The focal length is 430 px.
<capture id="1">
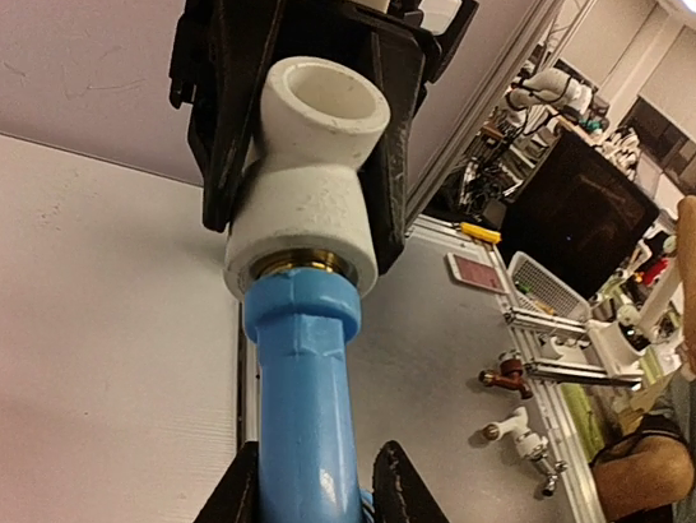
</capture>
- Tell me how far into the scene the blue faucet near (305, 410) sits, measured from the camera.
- 7.7 cm
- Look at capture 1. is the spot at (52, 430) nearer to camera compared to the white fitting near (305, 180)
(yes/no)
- No
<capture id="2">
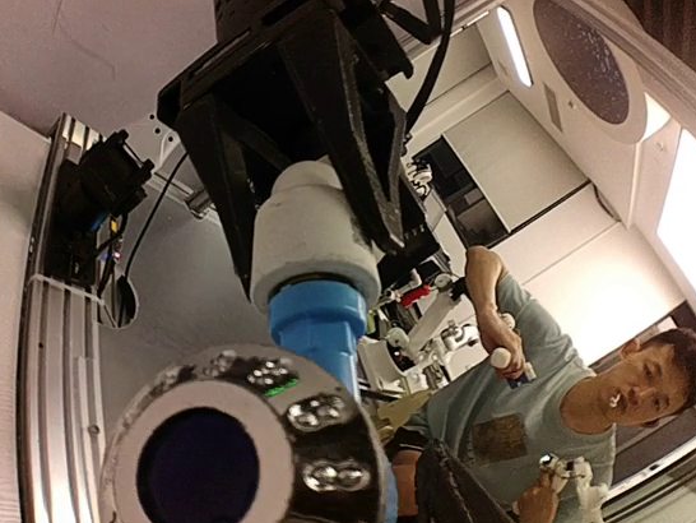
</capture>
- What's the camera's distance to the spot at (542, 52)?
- 339.7 cm
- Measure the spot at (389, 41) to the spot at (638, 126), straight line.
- 309.1 cm
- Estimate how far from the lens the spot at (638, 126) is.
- 240.6 cm
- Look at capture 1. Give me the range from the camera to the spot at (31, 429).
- 33.1 cm
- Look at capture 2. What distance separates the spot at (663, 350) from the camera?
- 74.6 cm
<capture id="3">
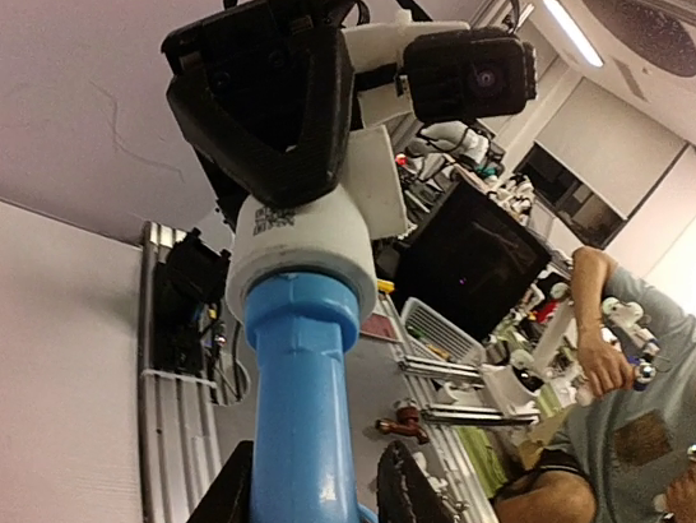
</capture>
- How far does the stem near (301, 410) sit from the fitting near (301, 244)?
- 3.6 cm
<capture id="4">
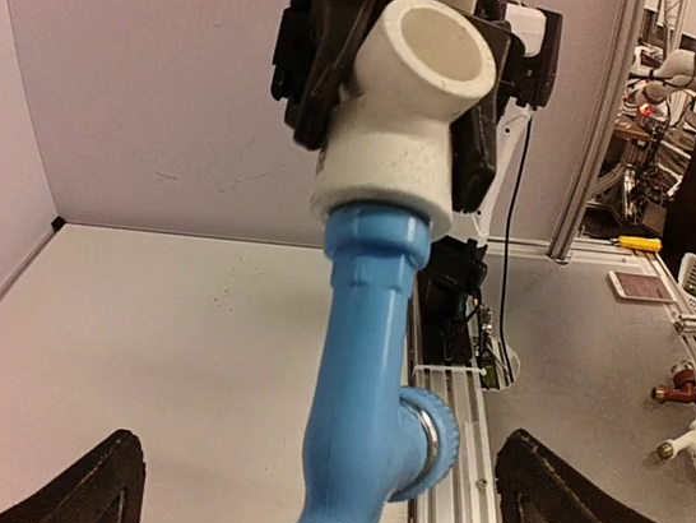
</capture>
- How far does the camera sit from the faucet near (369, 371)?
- 8.8 cm
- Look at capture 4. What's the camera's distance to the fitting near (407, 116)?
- 10.0 cm
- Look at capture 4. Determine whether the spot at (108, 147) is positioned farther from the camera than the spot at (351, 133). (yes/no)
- Yes
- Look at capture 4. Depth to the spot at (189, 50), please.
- 60.0 cm
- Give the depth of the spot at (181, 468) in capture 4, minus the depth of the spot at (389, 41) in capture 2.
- 28.6 cm
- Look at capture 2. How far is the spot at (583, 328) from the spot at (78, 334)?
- 447.9 cm
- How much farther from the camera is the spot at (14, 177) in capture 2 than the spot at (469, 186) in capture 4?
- 33.6 cm
